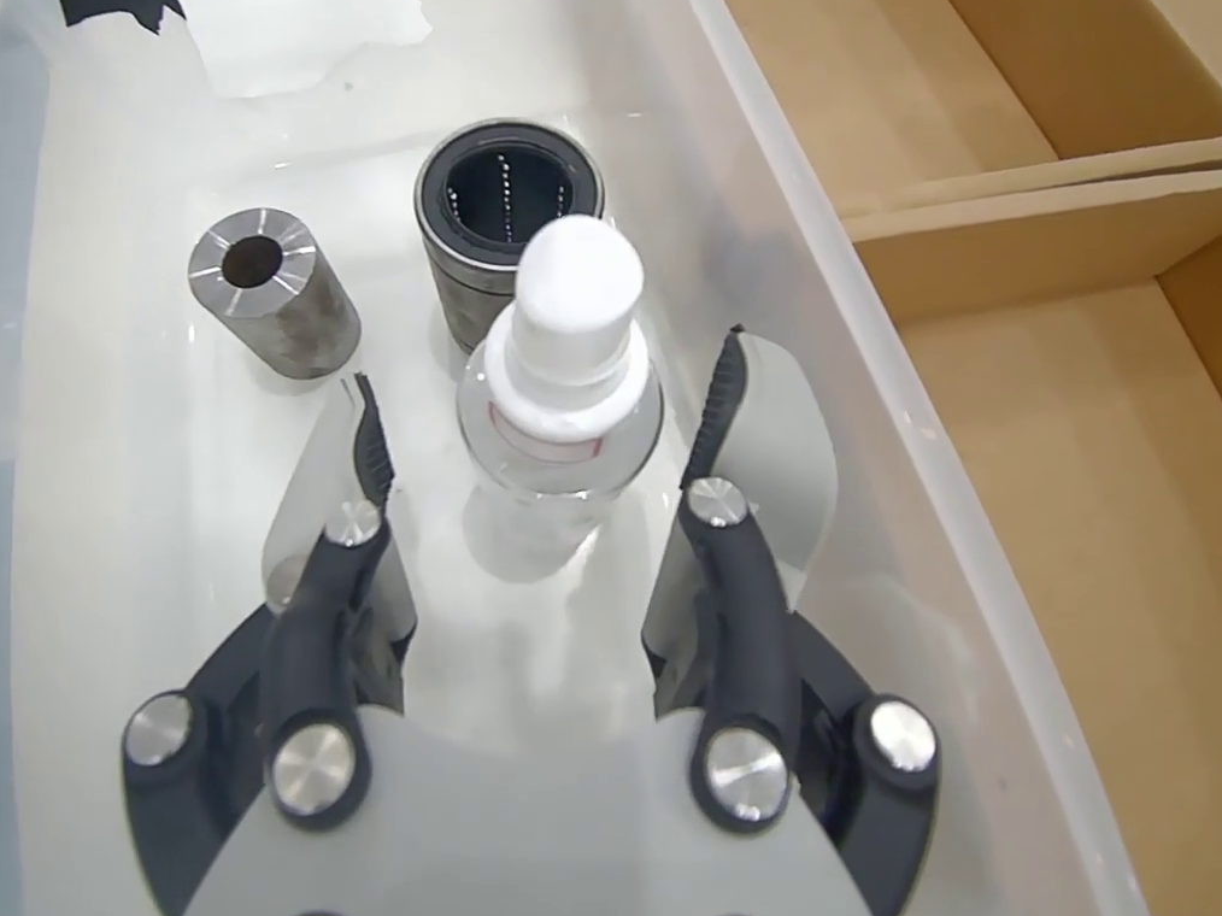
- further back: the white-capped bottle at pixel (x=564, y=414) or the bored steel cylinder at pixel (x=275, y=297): bored steel cylinder
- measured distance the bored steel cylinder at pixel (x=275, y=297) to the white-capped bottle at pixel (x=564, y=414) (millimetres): 115
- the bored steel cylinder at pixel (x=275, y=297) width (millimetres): 36
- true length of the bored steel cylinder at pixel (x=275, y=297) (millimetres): 59
